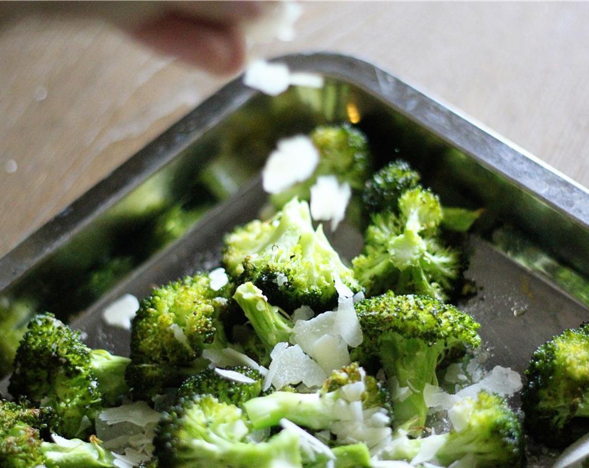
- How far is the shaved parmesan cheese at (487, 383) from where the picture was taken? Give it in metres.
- Somewhere near 0.395 metres.
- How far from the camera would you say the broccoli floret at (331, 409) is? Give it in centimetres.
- It's about 36.6 centimetres away.
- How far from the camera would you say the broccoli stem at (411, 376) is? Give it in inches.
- That's 15.1 inches.
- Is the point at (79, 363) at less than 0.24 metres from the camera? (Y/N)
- N.
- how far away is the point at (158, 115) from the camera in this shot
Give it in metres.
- Its depth is about 0.541 metres.
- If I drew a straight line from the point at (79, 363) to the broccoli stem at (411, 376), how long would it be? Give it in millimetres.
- Straight line: 121 millimetres.
